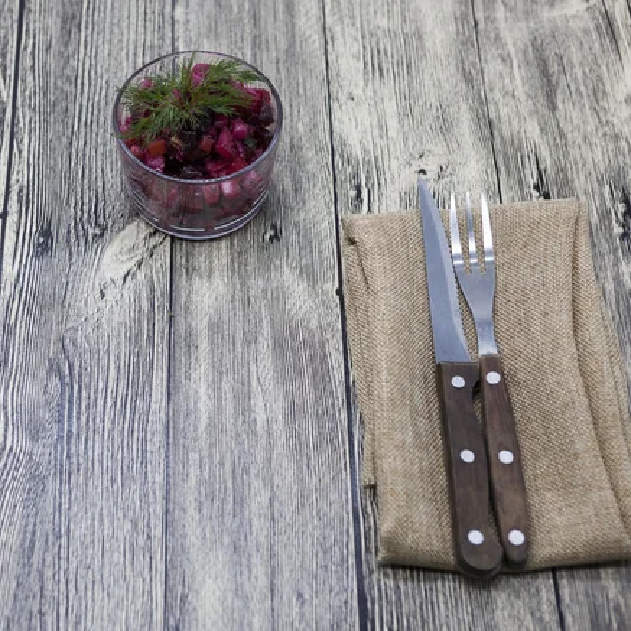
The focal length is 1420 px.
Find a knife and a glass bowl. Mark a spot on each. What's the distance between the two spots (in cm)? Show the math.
Knife: pixel (458, 403), depth ~ 68.2 cm
Glass bowl: pixel (197, 194), depth ~ 72.9 cm
Gap in the image plane ~ 16.3 cm
Depth gap = 72.9 - 68.2 = 4.7 cm
Straight-line distance = sqrt(gap in the image plane**2 + depth gap**2) = sqrt(16.3**2 + 4.7**2) = 17.0 cm
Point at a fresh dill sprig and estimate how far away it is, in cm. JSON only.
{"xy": [185, 98], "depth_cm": 72.3}
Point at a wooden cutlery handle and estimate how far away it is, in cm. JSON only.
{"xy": [504, 462], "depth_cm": 66.7}
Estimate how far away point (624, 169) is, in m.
0.79
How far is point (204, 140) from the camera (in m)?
0.72
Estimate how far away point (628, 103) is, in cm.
80.8
